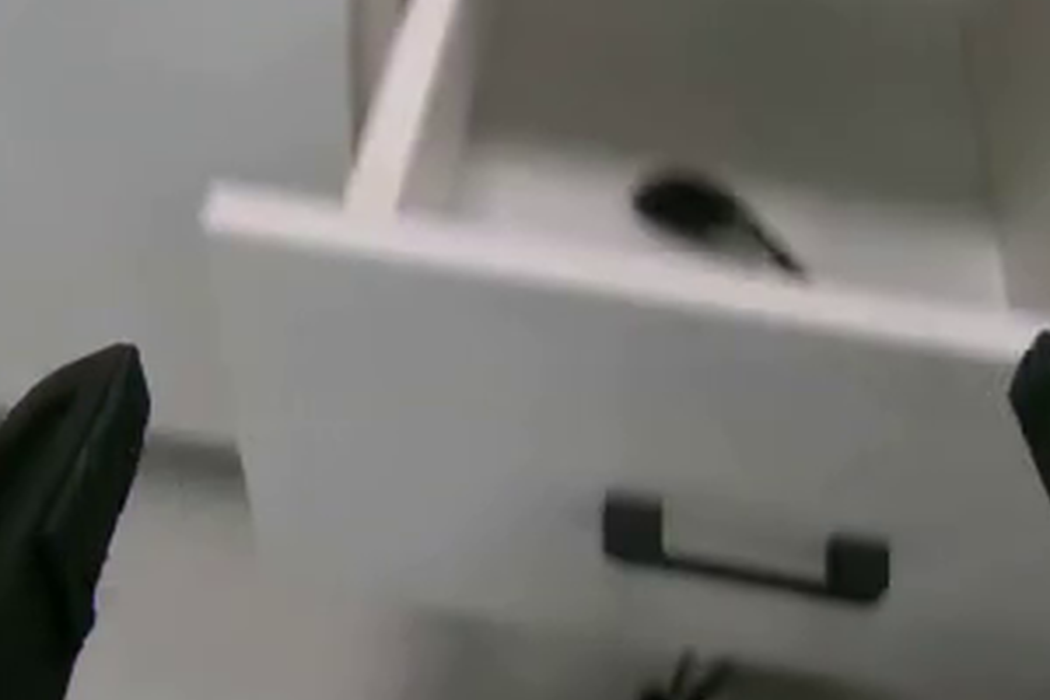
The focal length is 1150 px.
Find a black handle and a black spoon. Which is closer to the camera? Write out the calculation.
Black handle: at (855, 561), depth ≈ 41.0 cm
Black spoon: at (687, 204), depth ≈ 56.5 cm
Compare the depths: 41.0 < 56.5
Answer: black handle
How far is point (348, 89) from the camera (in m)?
0.518
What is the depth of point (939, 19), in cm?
66.1
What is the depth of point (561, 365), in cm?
35.1
